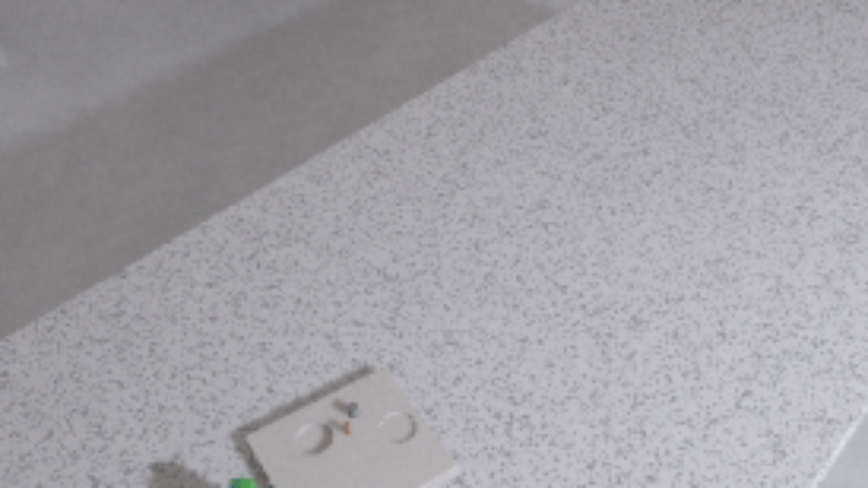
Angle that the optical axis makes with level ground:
43°
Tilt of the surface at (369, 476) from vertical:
90°
